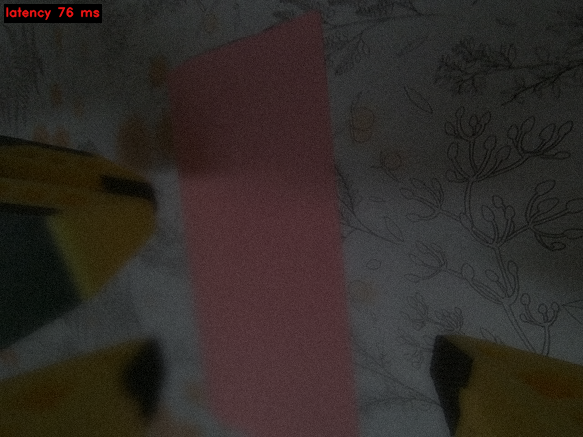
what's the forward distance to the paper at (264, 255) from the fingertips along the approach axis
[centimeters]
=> About 8.3 cm.
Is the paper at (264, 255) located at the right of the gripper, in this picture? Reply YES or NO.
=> NO.
